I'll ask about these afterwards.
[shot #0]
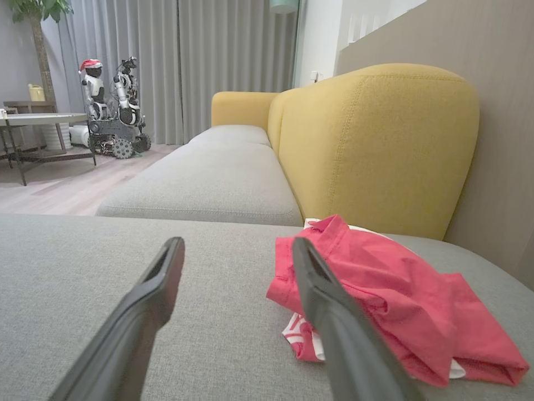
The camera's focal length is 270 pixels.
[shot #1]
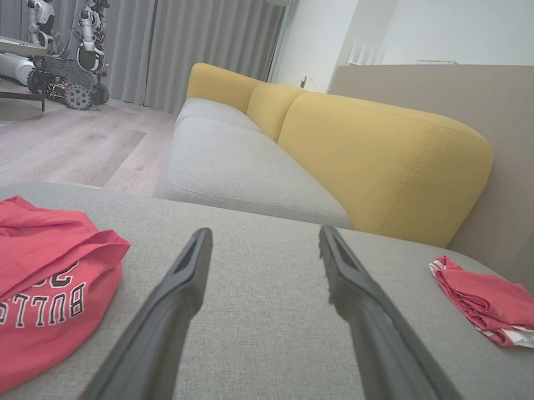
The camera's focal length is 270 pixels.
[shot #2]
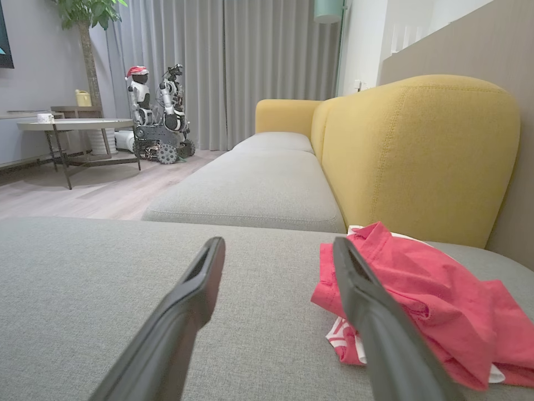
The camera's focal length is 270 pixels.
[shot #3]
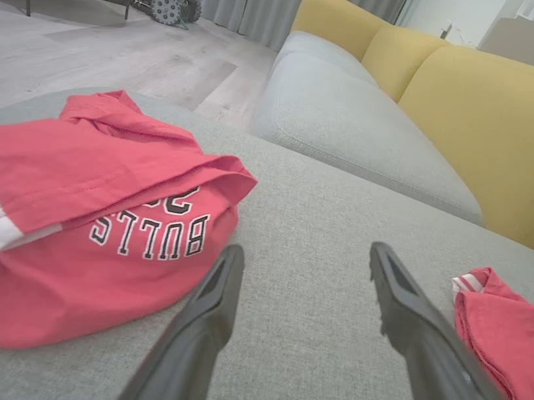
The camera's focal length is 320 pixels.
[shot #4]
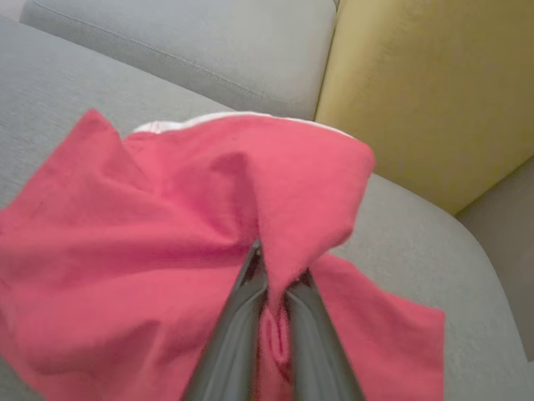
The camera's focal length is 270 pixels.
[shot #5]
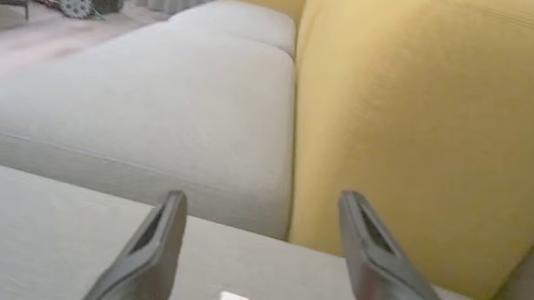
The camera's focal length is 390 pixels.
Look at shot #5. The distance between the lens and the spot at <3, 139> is 0.6 meters.
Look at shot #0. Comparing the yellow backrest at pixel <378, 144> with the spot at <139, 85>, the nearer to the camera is the yellow backrest at pixel <378, 144>.
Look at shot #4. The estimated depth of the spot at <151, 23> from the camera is 0.5 meters.
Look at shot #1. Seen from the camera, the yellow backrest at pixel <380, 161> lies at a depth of 0.8 meters.
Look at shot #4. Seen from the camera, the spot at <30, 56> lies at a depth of 0.3 meters.
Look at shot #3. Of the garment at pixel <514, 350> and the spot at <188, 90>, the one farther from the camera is the spot at <188, 90>.
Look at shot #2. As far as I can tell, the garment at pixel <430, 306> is 0.2 meters from the camera.
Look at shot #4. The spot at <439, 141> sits 0.4 meters from the camera.
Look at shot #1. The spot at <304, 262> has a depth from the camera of 0.4 meters.
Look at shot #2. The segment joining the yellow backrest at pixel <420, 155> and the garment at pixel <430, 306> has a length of 0.4 meters.
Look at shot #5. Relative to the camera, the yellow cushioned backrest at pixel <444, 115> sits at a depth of 0.4 meters.
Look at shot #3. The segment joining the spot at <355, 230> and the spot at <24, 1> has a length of 2.2 meters.
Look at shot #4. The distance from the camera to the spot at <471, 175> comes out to 0.5 meters.
